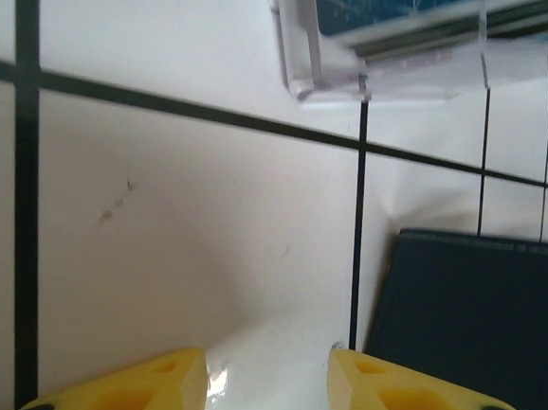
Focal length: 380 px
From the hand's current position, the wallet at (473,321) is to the right.
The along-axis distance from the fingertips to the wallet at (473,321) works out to 2 centimetres.
